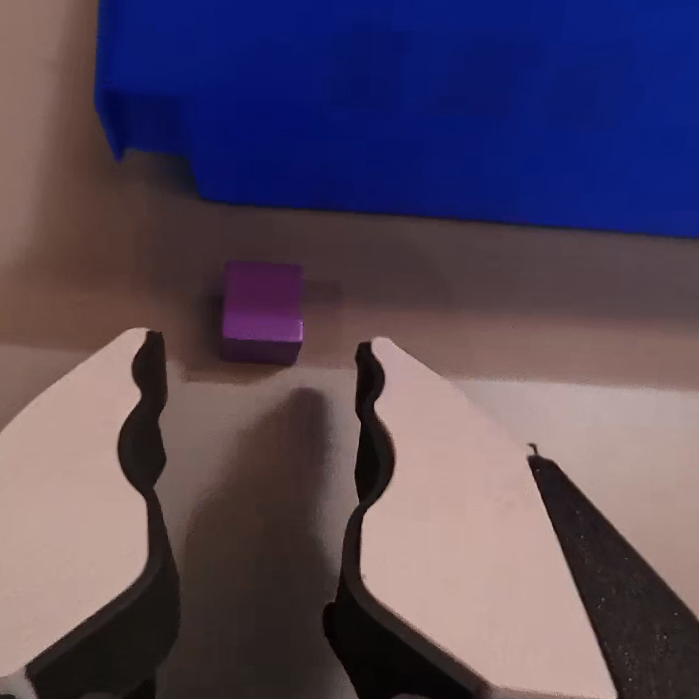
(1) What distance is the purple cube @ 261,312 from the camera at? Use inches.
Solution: The purple cube @ 261,312 sits about 5.7 in away.
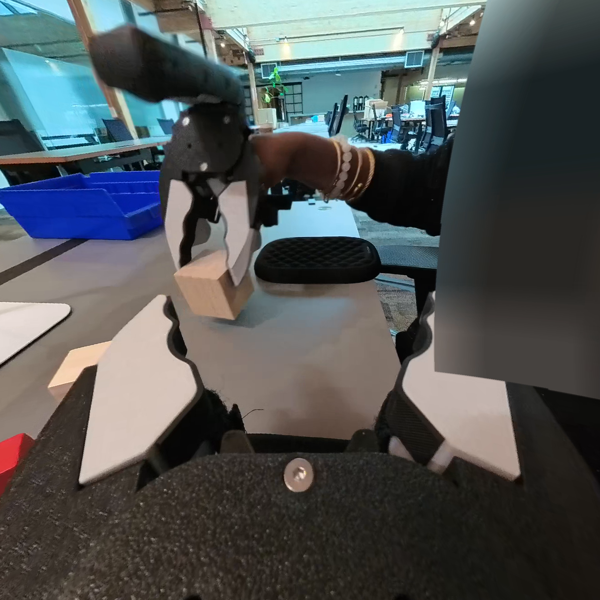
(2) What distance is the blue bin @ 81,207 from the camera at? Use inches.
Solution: The blue bin @ 81,207 sits about 19.2 in away.
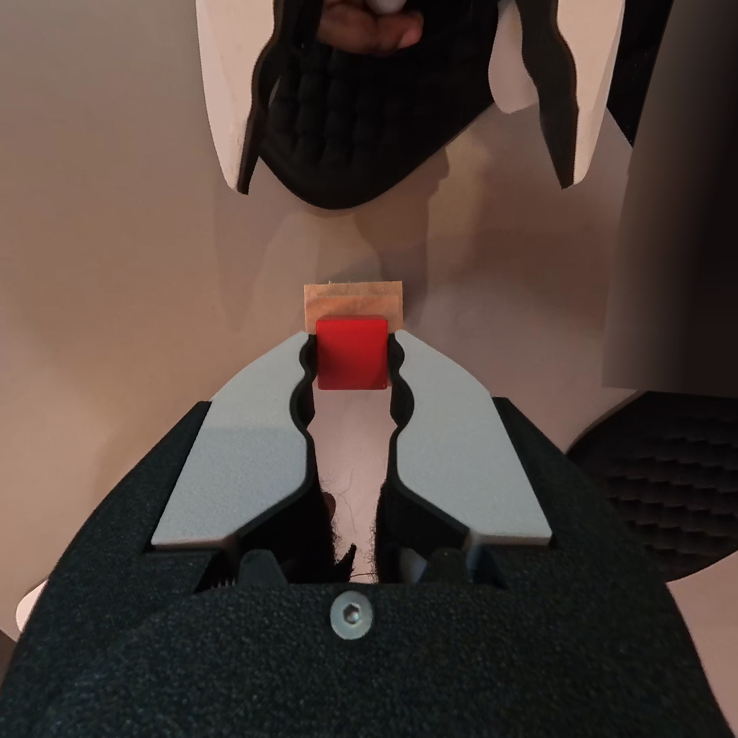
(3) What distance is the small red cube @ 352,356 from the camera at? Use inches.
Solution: The small red cube @ 352,356 sits about 5.1 in away.
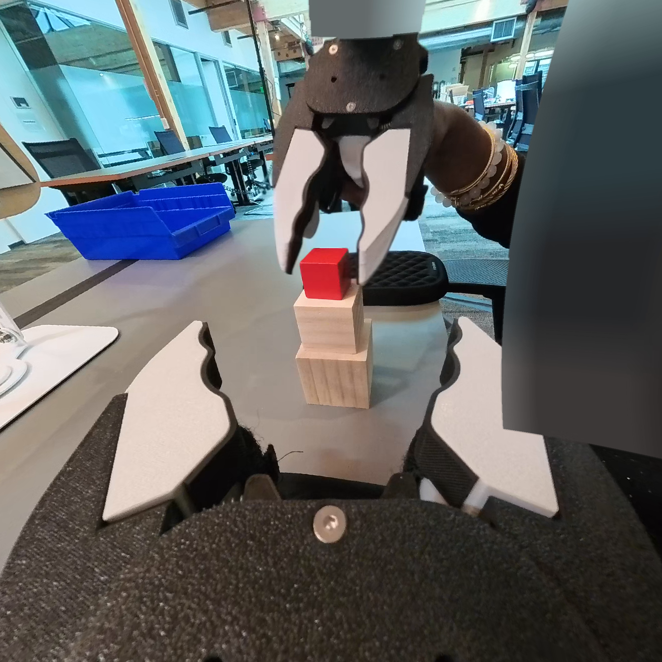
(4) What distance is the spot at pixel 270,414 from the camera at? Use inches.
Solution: The spot at pixel 270,414 sits about 8.7 in away.
